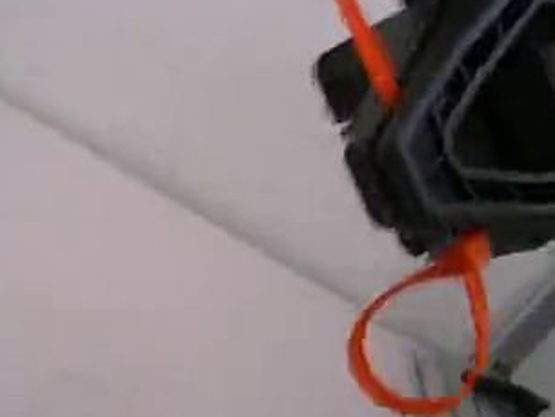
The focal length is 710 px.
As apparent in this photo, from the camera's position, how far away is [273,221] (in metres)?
0.926

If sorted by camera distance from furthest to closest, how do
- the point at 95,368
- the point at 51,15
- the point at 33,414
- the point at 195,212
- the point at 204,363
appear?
the point at 195,212 → the point at 51,15 → the point at 204,363 → the point at 95,368 → the point at 33,414

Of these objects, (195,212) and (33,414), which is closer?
(33,414)

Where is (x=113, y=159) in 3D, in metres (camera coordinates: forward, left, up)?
(0.918, 0.214, 0.063)

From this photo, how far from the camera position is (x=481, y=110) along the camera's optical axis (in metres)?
0.170

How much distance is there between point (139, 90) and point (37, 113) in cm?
14.2

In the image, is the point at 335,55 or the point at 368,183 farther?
the point at 335,55

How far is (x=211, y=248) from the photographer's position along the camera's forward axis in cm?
86.7

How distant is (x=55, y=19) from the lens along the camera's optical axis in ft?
2.825

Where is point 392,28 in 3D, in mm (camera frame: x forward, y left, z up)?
(163, -25, 40)

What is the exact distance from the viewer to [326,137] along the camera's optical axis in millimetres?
884

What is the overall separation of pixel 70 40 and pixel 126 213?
0.234m

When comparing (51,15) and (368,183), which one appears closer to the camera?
(368,183)

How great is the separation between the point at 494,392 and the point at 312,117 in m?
0.396

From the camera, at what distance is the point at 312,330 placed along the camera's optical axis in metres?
0.832

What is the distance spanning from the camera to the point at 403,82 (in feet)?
0.429

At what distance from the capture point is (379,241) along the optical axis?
92.2 centimetres

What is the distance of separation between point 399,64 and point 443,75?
0.017 metres

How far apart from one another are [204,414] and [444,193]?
50.9 cm

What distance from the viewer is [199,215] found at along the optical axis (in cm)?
92.4

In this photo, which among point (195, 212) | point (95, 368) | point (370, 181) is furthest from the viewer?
point (195, 212)

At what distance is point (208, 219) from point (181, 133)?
4.59 inches

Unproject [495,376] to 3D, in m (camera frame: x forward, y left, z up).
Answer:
(0.904, -0.272, -0.211)
